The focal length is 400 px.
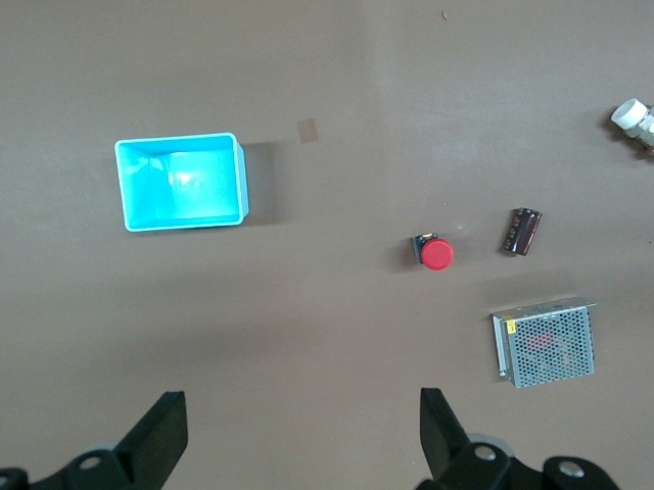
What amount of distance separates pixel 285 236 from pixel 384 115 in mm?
210

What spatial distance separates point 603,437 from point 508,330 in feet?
0.827

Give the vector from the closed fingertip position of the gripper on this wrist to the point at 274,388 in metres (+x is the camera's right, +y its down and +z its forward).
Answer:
(-0.071, 0.141, 0.414)

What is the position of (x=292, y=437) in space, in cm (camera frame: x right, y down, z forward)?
(-5.6, 28.1, 59.0)

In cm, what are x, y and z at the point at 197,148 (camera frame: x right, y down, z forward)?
(-17.3, -13.2, 51.7)

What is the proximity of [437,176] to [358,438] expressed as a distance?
0.400 metres

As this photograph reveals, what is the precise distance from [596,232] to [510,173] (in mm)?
149

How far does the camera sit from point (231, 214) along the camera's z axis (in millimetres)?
545

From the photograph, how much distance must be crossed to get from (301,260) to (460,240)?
22.2 cm

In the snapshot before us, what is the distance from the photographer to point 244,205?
508 mm

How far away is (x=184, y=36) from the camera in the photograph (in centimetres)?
51.3

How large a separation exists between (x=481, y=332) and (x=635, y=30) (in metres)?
0.443

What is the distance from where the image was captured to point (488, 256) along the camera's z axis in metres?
0.552

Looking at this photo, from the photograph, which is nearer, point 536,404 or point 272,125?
point 272,125

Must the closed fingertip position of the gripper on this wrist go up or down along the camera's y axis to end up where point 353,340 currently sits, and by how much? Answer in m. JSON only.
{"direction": "down", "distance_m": 0.068}

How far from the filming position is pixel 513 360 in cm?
53.5

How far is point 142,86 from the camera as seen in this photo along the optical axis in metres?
0.522

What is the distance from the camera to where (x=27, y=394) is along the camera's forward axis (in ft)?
1.904

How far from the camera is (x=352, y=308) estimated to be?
56.2 cm

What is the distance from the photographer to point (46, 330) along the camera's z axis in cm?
56.7

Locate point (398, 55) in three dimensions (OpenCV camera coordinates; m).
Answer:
(0.089, -0.254, 0.516)

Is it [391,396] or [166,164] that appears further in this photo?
[391,396]

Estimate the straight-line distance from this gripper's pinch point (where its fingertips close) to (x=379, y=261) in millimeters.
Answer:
400

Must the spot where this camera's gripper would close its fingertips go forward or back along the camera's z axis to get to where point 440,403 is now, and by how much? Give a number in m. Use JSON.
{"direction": "back", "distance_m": 0.029}

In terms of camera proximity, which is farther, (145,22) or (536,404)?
(536,404)
